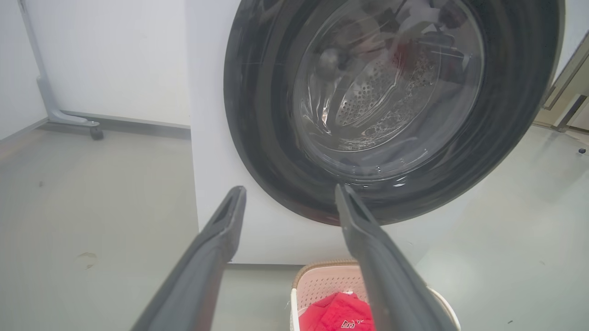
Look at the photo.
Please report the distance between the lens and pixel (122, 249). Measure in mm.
602 millimeters
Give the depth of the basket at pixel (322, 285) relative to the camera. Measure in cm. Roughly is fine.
51 centimeters
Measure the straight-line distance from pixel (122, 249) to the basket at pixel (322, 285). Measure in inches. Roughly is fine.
22 inches
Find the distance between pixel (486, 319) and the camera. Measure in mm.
606 millimeters
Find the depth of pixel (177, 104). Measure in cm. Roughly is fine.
102 centimeters
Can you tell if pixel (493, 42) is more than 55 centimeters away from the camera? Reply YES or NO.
NO
